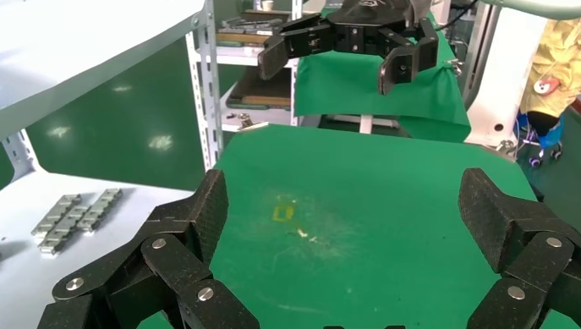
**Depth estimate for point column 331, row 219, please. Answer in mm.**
577 mm.

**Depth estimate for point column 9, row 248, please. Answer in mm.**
659 mm.

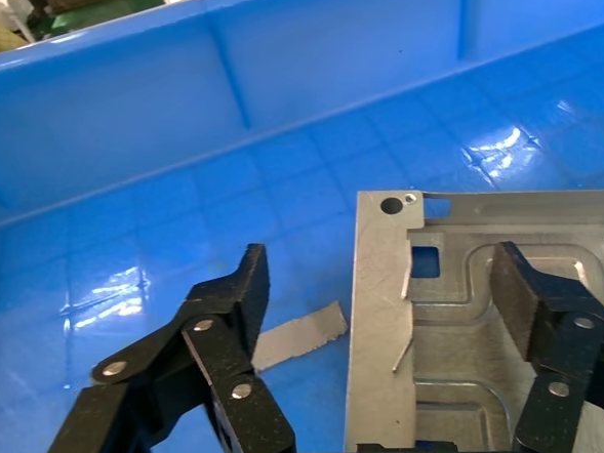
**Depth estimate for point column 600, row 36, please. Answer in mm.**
378 mm.

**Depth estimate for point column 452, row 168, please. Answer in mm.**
315 mm.

